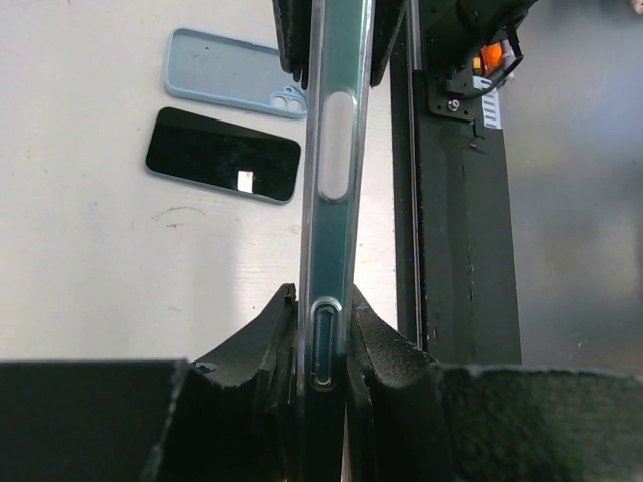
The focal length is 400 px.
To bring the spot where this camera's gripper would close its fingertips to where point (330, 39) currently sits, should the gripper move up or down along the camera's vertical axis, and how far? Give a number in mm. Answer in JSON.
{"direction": "up", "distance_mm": 59}

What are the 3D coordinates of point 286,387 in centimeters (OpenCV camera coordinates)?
(-0.8, 3.3, 9.1)

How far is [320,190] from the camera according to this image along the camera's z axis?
84 mm

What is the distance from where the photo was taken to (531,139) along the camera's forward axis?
0.529 meters

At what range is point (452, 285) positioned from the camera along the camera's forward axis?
45.3cm

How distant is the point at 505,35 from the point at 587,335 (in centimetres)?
37.9

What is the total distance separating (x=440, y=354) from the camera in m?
0.432

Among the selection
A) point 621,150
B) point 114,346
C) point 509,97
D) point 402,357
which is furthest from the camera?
point 621,150

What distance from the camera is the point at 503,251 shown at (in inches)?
18.99

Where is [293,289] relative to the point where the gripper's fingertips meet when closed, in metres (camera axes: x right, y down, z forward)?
(-0.010, -0.002, -0.012)

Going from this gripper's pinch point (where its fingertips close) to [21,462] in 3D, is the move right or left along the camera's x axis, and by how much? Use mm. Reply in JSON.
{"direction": "left", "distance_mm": 22}

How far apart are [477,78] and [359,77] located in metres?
0.494

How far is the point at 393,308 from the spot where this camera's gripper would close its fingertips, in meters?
0.293

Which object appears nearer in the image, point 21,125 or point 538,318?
point 21,125

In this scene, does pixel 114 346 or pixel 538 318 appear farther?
pixel 538 318

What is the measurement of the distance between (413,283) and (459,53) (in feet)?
0.906

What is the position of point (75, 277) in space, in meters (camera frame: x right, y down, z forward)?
(-0.216, 0.029, 0.343)

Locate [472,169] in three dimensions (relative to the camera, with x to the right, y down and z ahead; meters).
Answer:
(0.186, -0.093, 0.484)

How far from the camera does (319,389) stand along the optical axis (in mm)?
92

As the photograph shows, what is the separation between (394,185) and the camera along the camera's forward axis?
457mm

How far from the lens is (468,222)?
18.62 inches

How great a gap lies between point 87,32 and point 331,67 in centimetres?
42.0

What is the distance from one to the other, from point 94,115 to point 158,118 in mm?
58

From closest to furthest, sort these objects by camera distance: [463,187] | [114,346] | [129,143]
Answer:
[114,346], [129,143], [463,187]

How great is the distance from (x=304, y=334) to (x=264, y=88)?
38.2 centimetres

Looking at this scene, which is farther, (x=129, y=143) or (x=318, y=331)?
(x=129, y=143)

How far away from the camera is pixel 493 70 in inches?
19.80
